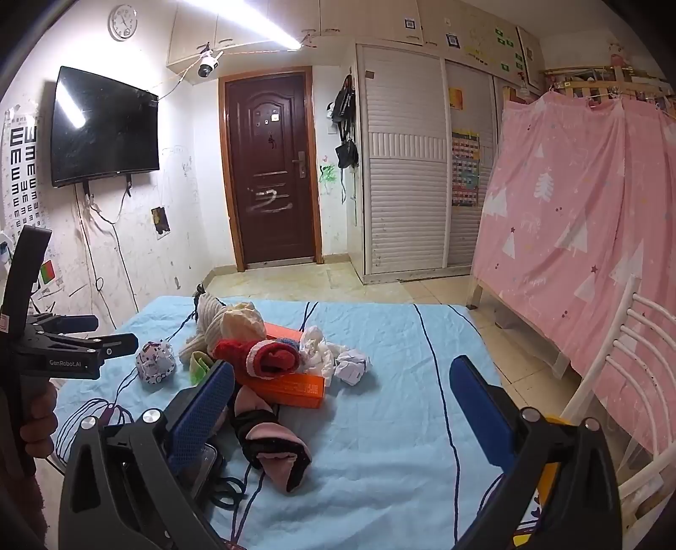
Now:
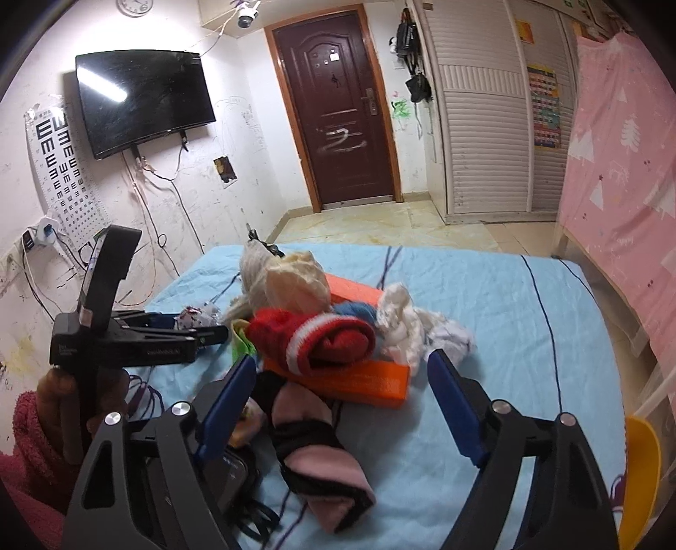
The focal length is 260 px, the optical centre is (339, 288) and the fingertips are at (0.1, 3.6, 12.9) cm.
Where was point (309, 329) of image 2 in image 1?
[260, 346]
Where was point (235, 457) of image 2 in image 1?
[206, 445]
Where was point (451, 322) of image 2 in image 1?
[352, 350]
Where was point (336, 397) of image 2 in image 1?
[273, 401]
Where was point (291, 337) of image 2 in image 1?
[249, 351]
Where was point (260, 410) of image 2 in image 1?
[223, 408]
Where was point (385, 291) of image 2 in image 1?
[304, 332]
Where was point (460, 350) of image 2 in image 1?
[359, 366]
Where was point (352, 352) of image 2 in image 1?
[285, 362]
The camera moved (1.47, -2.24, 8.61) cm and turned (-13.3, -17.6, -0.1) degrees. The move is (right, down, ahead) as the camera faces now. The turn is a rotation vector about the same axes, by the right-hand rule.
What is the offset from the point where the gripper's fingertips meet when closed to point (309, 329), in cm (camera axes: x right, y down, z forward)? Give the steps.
In image 1: (260, 346)
Lens distortion: too large to triangulate
Depth ≈ 13.1 cm
Right of the camera = (x - centre x) * depth / focal length = (309 - 339) * 13.1 / 260 = -1.5 cm
Down from the camera = (y - centre y) * depth / focal length = (329 - 288) * 13.1 / 260 = 2.1 cm
Offset = (right, down, depth) - fingertips = (-1.5, 2.1, 13.1) - (0.1, 3.6, 12.9) = (-1.6, -1.5, 0.2) cm
Between the fingers? maybe
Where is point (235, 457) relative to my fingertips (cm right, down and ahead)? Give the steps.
In image 1: (206, 445)
Lens distortion: large, but it mostly cancels out here
With the camera's turn undone = (206, 445) rotated by (13.3, 17.6, 0.1) degrees = (303, 361)
Parallax in y = 361 - 457 = -96 px
Pixels from centre = 361 - 288 = 73 px
Depth = (focal length * move down - pixels from centre * move ahead) / parallax = (260 * (-2.24) - 73 * 8.61) / (-96) = (-582.4 - 628.53) / (-96) = -1210.93 / (-96) = 12.6 cm
Right of the camera ≈ -6.4 cm
Down from the camera ≈ 10.4 cm
Offset = (right, down, depth) - fingertips = (-6.4, 10.4, 12.6) - (0.1, 3.6, 12.9) = (-6.5, 6.8, -0.3) cm
Between the fingers? no
